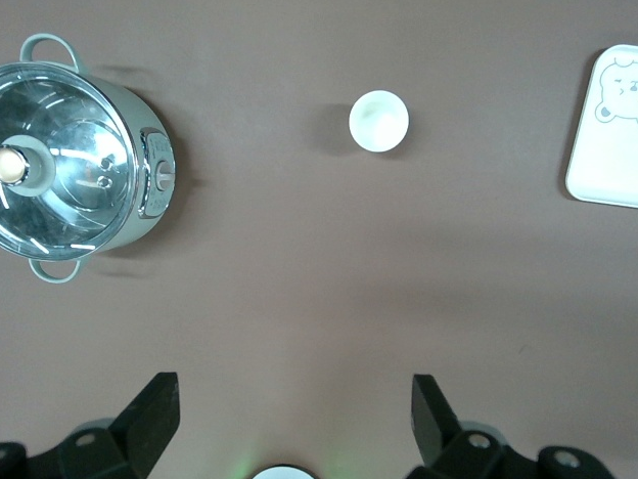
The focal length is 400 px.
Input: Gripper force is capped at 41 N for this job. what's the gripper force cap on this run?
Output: 41 N
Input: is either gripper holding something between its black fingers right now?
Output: No, nothing held
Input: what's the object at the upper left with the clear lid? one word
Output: Pot
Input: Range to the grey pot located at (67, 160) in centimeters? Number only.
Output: 56
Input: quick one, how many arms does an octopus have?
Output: An octopus has eight arms.
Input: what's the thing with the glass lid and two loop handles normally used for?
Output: Cooking food
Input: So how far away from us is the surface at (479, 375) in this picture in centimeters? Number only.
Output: 66
